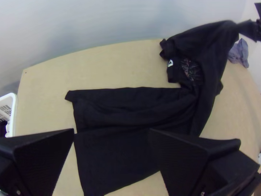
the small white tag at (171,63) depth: 39.0 cm
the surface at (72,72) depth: 38.8 cm
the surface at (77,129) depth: 29.1 cm
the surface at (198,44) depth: 35.0 cm
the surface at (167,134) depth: 8.3 cm
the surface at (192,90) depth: 33.4 cm
